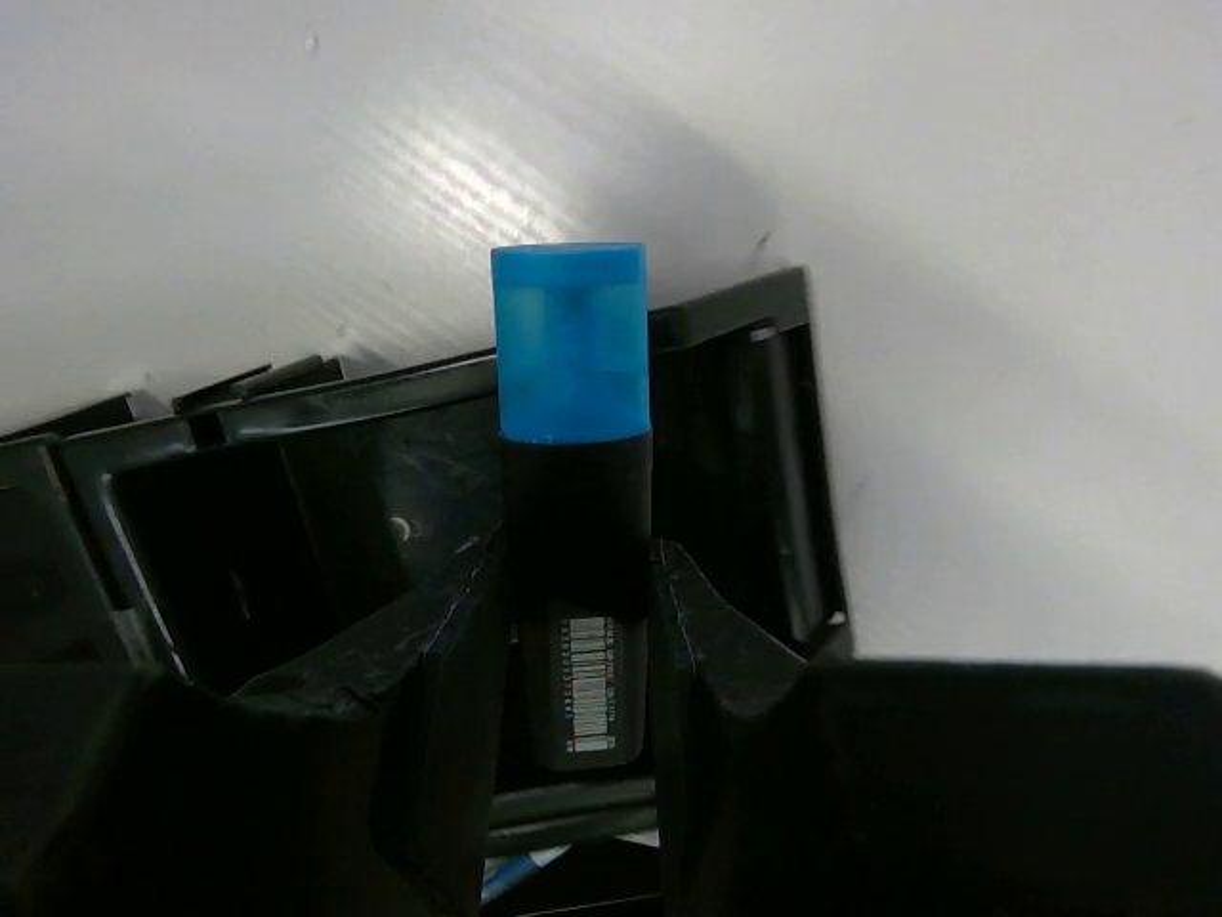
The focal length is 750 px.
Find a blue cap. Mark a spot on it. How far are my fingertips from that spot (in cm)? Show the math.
Where the fingertips would meet: at (580, 549), depth ≈ 14.9 cm
Blue cap: at (569, 300), depth ≈ 11.4 cm
Forward = object depth - fingertip depth = 11.4 - 14.9 = -3.5 cm
Right of the fingertips ≈ 0.0 cm
Down from the fingertips ≈ -4.2 cm
Total distance = sqrt(forward^2 + right^2 + down^2) = sqrt((-3.5)^2 + 0.0^2 + (-4.2)^2) = 5.5 cm
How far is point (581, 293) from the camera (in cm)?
11.4
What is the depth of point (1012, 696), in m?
0.034
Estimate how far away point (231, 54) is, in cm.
21.4
